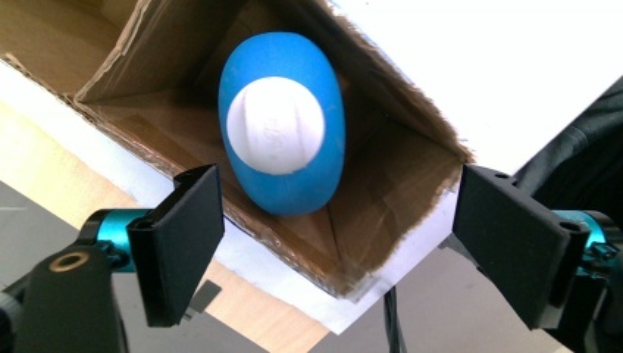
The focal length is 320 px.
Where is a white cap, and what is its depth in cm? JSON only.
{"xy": [275, 118], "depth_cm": 10.1}
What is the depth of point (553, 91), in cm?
29.9
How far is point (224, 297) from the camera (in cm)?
35.5
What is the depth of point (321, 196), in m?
0.14
